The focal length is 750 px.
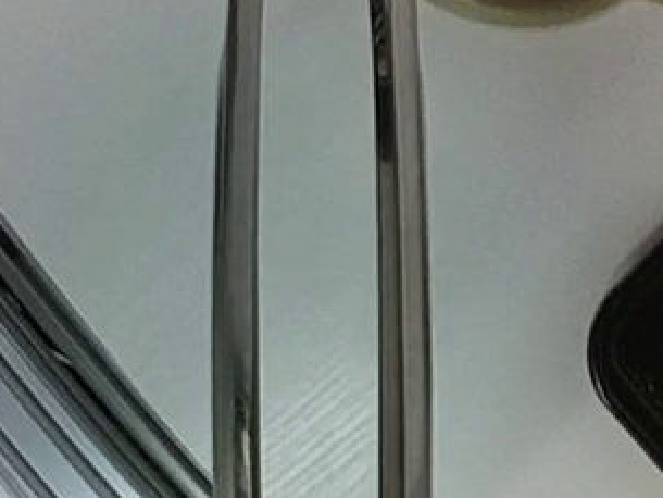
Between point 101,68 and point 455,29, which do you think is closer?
point 455,29

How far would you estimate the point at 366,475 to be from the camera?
13.71 inches

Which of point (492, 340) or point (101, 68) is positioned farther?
point (101, 68)

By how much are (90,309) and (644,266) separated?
26.9cm

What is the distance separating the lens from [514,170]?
340 millimetres

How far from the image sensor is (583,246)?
13.20 inches

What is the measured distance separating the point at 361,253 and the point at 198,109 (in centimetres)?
10.6

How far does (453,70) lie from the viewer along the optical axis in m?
0.34

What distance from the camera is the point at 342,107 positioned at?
13.79 inches

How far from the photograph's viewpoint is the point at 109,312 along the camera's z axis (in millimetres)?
365

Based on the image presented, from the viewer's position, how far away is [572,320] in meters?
0.34

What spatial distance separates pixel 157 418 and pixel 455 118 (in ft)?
0.68

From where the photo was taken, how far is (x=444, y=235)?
1.128 ft

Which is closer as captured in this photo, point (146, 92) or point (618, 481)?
point (618, 481)

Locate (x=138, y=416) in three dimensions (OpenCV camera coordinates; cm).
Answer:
(-9.8, 8.4, 36.4)

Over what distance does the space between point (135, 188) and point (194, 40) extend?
79 millimetres

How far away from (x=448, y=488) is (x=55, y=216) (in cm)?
24.0

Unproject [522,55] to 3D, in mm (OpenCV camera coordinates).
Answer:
(90, -92, 340)

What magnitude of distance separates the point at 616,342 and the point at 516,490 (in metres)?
0.09

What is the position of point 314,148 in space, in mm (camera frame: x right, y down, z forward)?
(-8, -47, 352)

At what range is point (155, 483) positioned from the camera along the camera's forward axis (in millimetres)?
357
